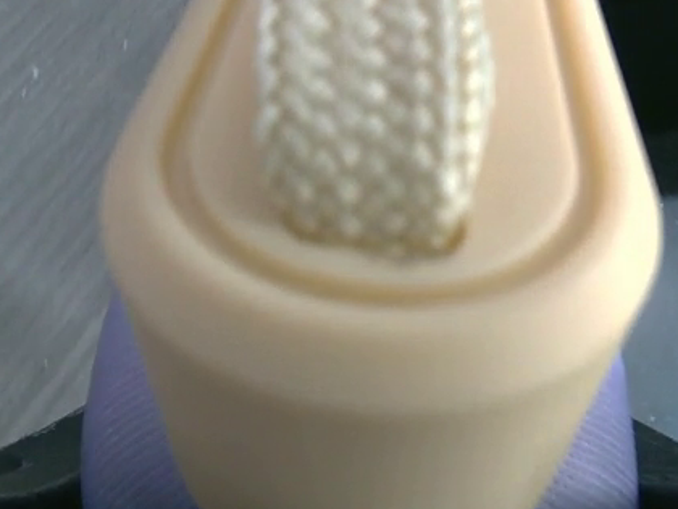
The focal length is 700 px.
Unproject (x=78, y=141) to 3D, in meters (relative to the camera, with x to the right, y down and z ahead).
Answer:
(-0.130, -0.057, 0.352)

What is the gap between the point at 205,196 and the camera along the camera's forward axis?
0.191ft

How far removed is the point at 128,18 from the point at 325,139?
1.158 feet

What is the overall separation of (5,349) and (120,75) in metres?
0.148

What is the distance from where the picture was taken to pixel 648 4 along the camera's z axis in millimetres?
186

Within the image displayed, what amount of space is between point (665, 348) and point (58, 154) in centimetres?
54.0

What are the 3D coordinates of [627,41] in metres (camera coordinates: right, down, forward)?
(0.083, -0.061, 0.195)

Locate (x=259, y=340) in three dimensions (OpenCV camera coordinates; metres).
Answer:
(-0.006, 0.006, 0.053)

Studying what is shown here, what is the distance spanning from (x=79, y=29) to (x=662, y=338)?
1.783 feet

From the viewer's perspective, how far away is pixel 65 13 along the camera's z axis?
1.159 ft

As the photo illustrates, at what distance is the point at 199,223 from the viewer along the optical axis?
0.057 m

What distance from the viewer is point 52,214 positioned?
342 mm

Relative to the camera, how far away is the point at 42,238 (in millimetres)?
339

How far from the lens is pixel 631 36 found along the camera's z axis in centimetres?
19.4

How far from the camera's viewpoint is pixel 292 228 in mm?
57

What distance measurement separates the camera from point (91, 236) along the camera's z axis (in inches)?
13.89
